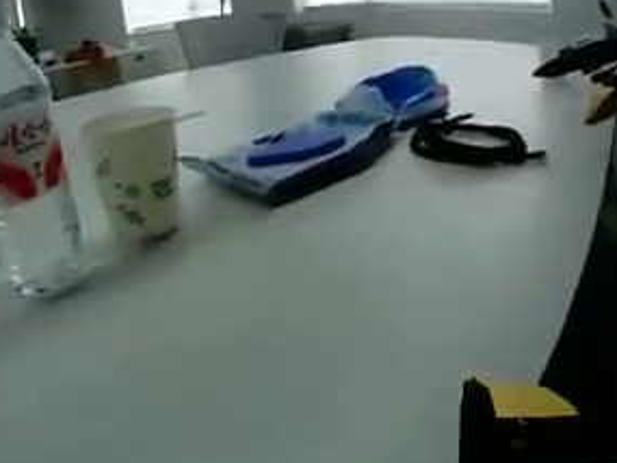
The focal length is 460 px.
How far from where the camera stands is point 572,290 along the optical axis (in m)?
0.228

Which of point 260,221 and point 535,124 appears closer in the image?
point 260,221

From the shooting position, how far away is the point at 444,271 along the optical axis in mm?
259

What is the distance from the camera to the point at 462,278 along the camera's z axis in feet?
0.825

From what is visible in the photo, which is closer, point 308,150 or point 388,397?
point 388,397

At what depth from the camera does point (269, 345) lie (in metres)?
0.210

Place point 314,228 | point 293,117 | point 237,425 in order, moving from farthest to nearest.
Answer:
point 293,117
point 314,228
point 237,425

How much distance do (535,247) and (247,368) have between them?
0.195 meters

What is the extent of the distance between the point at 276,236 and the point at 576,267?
0.653ft

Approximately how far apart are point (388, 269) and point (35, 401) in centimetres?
19.7

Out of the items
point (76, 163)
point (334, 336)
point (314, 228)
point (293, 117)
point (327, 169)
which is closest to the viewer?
point (334, 336)

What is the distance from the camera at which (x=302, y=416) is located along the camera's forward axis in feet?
0.560

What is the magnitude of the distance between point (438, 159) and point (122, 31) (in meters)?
4.968

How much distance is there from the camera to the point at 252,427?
165mm

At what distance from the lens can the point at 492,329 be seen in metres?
0.209

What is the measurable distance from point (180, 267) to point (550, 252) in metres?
0.235

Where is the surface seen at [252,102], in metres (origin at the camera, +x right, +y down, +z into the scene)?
(-0.091, -0.213, 0.737)

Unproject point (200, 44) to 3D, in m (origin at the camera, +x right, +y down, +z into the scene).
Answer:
(-0.398, -0.712, 1.612)

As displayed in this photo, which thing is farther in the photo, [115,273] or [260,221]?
[260,221]

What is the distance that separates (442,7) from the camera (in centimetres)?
233.7

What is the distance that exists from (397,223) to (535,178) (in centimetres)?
16.0

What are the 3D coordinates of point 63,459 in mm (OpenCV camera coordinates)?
(-87, 91, 142)

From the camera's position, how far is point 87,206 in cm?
36.6
